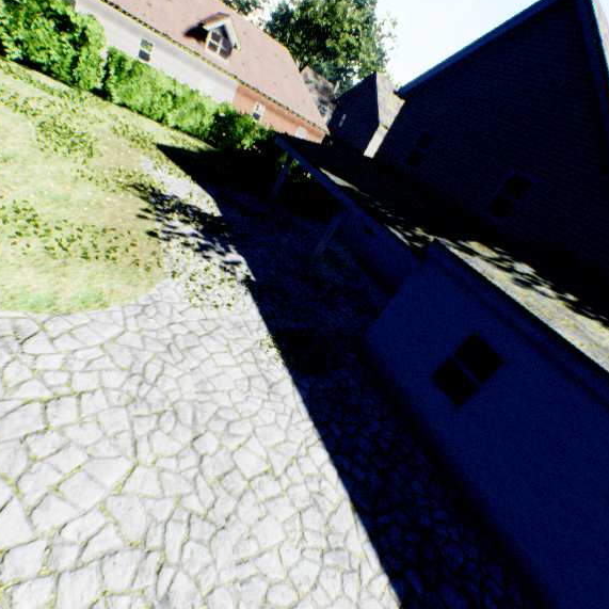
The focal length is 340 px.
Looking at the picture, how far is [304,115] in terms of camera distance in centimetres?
3551

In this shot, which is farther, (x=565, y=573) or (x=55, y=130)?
(x=55, y=130)

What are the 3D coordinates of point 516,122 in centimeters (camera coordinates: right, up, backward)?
(735, 627, -1198)

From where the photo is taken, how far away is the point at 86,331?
18.0ft

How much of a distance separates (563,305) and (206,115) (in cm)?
1945

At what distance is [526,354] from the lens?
6.12m

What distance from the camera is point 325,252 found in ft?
49.2

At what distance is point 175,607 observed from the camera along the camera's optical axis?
3.27 m

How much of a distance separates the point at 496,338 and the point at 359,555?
15.0 feet

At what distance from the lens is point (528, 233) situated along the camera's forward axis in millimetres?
11077

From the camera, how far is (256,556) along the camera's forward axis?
13.0 ft

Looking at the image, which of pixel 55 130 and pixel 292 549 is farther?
pixel 55 130

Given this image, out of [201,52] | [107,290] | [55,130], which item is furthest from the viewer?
[201,52]

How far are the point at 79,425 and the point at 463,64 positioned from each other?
17495mm

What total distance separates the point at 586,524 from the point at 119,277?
9.17 m

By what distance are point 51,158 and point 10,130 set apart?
57.8 inches

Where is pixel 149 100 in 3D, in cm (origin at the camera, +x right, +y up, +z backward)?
(-779, 1023, -1782)

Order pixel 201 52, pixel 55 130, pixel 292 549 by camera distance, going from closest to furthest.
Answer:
pixel 292 549, pixel 55 130, pixel 201 52

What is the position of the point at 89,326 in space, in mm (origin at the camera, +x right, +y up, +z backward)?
(-3497, -378, -5588)

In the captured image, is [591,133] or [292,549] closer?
[292,549]

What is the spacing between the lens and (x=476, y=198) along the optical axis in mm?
12717

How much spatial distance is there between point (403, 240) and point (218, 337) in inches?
202

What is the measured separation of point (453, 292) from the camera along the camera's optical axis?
24.5 ft
